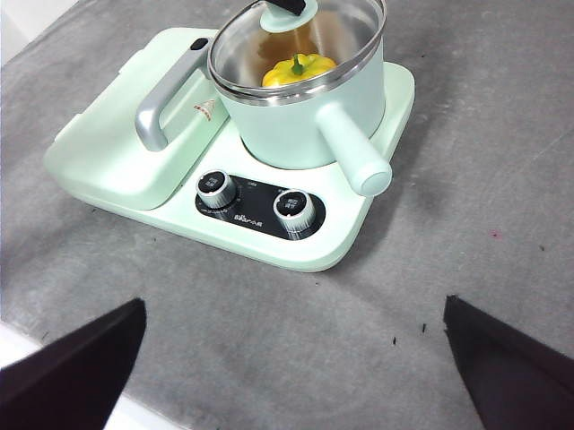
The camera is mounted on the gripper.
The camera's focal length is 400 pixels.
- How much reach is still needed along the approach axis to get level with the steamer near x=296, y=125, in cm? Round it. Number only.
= 24
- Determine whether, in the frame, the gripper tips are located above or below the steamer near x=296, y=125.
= below
